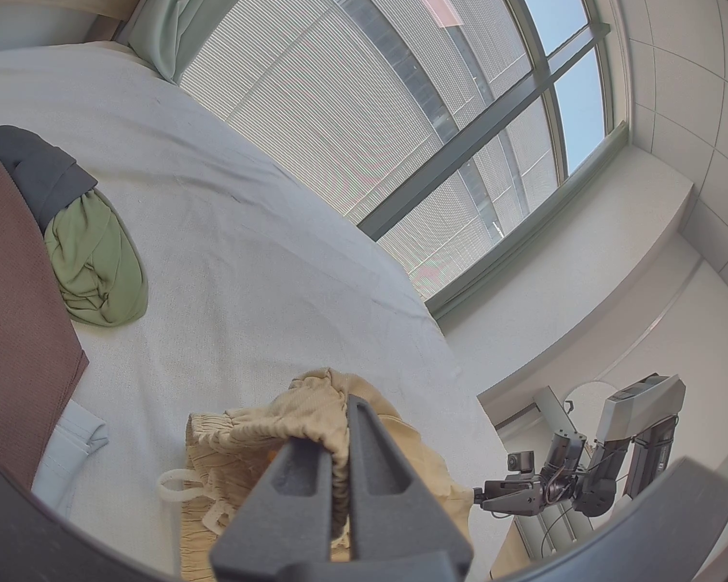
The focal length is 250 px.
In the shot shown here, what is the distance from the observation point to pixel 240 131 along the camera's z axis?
35.31 inches

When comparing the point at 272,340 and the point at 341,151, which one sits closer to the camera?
the point at 272,340

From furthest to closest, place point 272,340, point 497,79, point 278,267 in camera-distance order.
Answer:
point 497,79
point 278,267
point 272,340

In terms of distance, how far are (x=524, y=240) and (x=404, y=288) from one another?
4.265ft

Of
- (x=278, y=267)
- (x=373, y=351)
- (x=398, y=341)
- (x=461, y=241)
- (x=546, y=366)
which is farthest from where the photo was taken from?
(x=546, y=366)

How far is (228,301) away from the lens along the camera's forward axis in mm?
303

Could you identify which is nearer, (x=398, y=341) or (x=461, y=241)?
(x=398, y=341)

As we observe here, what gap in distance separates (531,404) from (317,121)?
2774mm

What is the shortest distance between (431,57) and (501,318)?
72.85 inches

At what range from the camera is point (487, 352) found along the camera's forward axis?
74.68 inches

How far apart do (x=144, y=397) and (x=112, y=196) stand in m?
0.260

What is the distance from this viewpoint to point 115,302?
157 mm

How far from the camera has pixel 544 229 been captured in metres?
1.843

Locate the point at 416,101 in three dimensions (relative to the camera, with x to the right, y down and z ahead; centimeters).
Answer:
(30.1, -99.0, 109.9)

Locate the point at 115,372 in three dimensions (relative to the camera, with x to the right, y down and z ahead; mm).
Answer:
(-203, 75, 144)

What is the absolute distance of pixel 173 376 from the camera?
0.189 meters

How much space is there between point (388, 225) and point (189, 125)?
1171mm

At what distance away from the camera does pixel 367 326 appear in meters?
0.624

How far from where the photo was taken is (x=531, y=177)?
1659mm

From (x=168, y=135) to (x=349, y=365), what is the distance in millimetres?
614

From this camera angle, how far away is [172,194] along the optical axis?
314mm

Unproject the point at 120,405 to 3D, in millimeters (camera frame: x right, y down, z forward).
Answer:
(-188, 98, 134)
